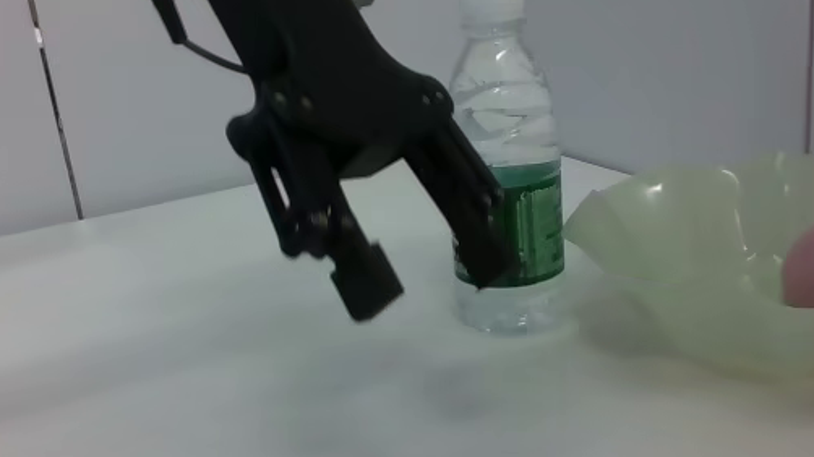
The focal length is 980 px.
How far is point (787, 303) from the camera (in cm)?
50.3
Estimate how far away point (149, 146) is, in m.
0.857
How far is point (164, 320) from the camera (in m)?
0.595
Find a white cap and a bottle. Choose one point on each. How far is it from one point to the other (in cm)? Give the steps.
White cap: pixel (492, 4), depth ≈ 46.4 cm
Bottle: pixel (498, 89), depth ≈ 47.5 cm
Difference across the image ≈ 3.9 cm
Depth difference = 47.5 - 46.4 = 1.1 cm
Distance = √(difference across the image² + depth difference²) = √(3.9² + 1.1²) = 4.1 cm
